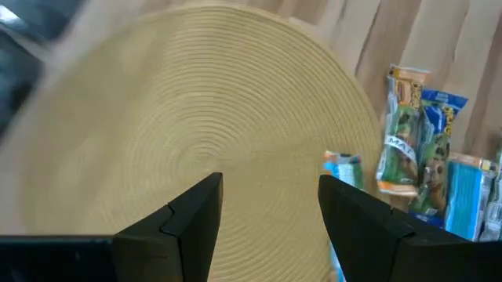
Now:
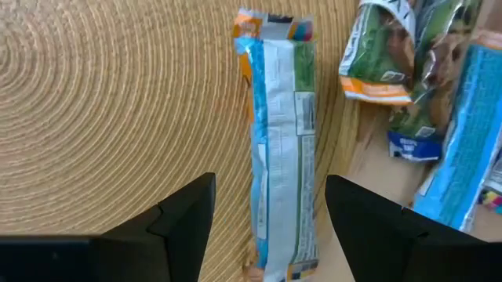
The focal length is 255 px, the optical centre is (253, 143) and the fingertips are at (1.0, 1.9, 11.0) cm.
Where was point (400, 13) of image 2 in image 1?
[405, 150]
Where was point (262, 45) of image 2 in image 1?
[337, 166]
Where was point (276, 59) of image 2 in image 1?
[344, 173]
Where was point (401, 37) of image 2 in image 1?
[408, 161]
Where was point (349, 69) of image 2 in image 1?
[381, 176]
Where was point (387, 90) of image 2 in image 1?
[404, 188]
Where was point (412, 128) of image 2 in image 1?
[422, 209]
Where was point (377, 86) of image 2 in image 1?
[399, 186]
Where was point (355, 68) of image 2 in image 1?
[385, 176]
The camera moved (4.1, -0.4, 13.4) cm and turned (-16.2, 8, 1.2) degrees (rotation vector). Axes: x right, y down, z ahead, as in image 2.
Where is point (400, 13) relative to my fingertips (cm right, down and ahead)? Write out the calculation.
Match in image 1: (405, 150)
Lens distortion: small
Corrected for the turn = (405, 150) rotated by (16.2, -8, -1.2) degrees = (363, 76)
Shift in y = 76 - 13 = 63 px
Pixels from centre = 76 - 143 = -67 px
Depth = (focal length * move down - pixels from centre * move ahead) / shift = (255 * (-0.4) - (-67) * 13.4) / 63 = (-102 - (-897.8)) / 63 = 795.8 / 63 = 12.6 cm
Right of the camera ≈ 7.4 cm
Down from the camera ≈ -6.5 cm
Offset = (right, down, depth) - fingertips = (7.4, -6.5, 12.6) - (1.0, 1.9, 11.0) = (6.4, -8.4, 1.6) cm
Between the fingers? no
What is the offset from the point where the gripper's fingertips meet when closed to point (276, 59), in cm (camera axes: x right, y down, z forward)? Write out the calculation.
Match in image 1: (344, 173)
Lens distortion: small
Corrected for the turn = (344, 173) rotated by (16.2, -8, -1.2) degrees = (306, 99)
Shift in y = 99 - 59 = 40 px
Pixels from centre = 99 - 143 = -44 px
Depth = (focal length * move down - pixels from centre * move ahead) / shift = (255 * (-0.4) - (-44) * 13.4) / 40 = (-102 - (-589.6)) / 40 = 487.6 / 40 = 12.2 cm
Right of the camera = (x - centre x) * depth / focal length = (276 - 253) * 12.2 / 255 = 1.1 cm
Down from the camera = (y - centre y) * depth / focal length = (59 - 143) * 12.2 / 255 = -4.0 cm
Offset = (right, down, depth) - fingertips = (1.1, -4.0, 12.2) - (1.0, 1.9, 11.0) = (0.1, -5.9, 1.2) cm
Between the fingers? no
